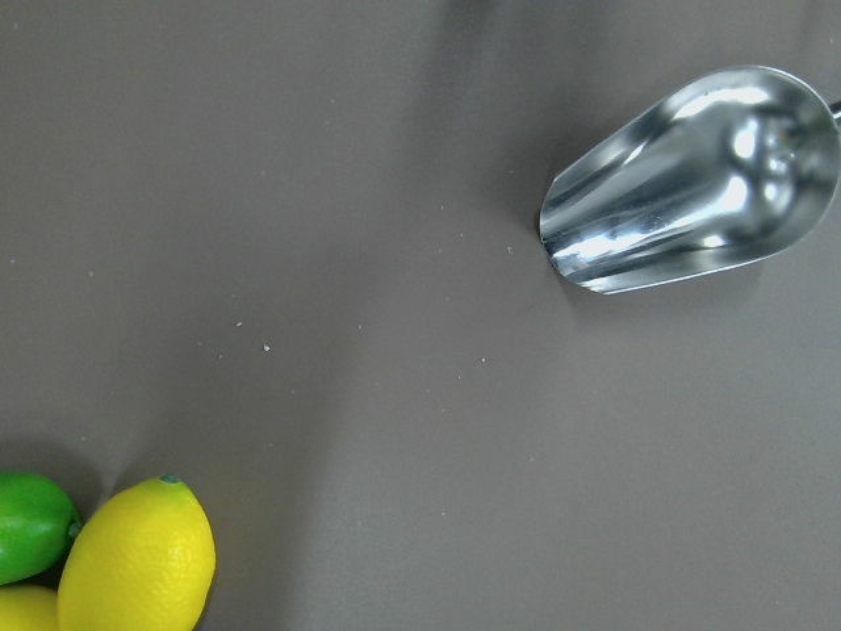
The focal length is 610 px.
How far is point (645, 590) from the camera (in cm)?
34.5
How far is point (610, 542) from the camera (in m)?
0.34
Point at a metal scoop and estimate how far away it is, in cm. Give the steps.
Position in the image: (683, 184)
Edges: (659, 102), (733, 267)
Apparent size = √((733 − 659)² + (267 − 102)²) = 181 px
True size ≈ 9.5 cm
Distance = focal length × true size / apparent size = 610 × 9.5 / 181 = 32.0 cm
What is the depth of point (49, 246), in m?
0.33
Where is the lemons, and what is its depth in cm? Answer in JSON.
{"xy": [137, 560], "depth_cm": 27.2}
